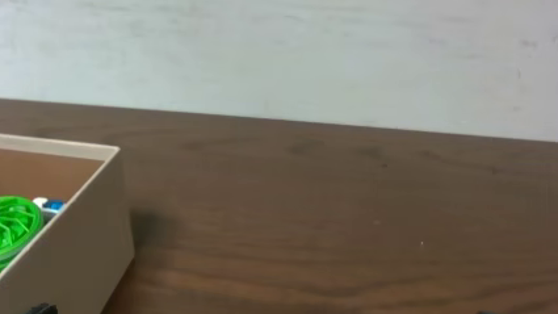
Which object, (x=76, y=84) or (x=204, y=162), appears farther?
(x=76, y=84)

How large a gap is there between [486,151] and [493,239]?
19.9 cm

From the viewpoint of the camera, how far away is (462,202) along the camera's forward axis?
1.495 feet

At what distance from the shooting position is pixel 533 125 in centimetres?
58.5

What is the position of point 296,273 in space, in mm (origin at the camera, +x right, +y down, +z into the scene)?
(14, 95, 342)

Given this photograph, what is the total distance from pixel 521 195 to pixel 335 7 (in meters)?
0.302

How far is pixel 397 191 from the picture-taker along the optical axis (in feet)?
1.533

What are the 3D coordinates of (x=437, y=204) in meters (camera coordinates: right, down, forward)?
(0.165, 0.050, 0.449)

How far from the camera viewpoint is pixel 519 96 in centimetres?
56.7

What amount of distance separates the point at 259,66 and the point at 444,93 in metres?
0.243

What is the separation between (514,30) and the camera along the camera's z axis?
531mm

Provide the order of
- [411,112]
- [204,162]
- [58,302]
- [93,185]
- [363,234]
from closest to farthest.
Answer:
[58,302], [93,185], [363,234], [204,162], [411,112]

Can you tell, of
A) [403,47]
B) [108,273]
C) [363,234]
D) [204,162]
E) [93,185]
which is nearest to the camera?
[93,185]

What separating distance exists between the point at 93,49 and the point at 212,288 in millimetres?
401

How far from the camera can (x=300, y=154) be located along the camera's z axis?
1.722 feet

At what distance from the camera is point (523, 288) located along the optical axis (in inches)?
13.73

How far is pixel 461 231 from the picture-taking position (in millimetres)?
410

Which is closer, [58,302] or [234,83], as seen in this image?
[58,302]

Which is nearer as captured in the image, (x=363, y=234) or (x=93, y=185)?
(x=93, y=185)

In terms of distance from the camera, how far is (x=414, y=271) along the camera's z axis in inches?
14.01

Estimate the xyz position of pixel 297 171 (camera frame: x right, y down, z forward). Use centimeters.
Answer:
(2.0, 1.7, 48.9)

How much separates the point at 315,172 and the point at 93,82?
0.340m

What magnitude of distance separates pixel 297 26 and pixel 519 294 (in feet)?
1.233
